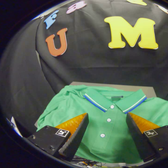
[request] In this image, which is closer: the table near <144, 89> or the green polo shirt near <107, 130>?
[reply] green polo shirt
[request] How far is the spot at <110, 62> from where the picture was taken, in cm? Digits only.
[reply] 51.9
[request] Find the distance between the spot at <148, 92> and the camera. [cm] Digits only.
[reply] 18.6
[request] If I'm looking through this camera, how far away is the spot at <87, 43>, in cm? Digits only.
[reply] 49.4
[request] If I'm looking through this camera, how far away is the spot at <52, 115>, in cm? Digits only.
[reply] 19.3
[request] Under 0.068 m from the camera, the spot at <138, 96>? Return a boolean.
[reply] False
